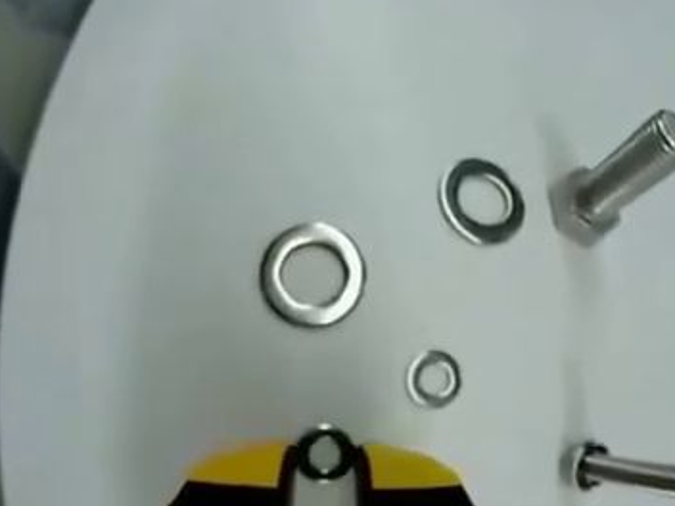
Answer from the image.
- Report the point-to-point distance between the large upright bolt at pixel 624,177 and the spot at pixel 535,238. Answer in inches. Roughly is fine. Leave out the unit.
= 2
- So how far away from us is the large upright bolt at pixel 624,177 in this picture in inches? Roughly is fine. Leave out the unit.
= 5
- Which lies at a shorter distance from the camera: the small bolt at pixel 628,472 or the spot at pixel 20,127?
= small bolt at pixel 628,472
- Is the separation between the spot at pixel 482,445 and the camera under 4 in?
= Nope.
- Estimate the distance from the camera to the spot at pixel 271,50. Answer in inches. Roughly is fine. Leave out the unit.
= 7
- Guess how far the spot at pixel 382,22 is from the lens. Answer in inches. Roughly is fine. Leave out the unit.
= 7
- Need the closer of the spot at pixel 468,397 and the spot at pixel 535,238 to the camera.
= spot at pixel 468,397
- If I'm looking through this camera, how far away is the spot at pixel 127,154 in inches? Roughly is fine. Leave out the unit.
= 6
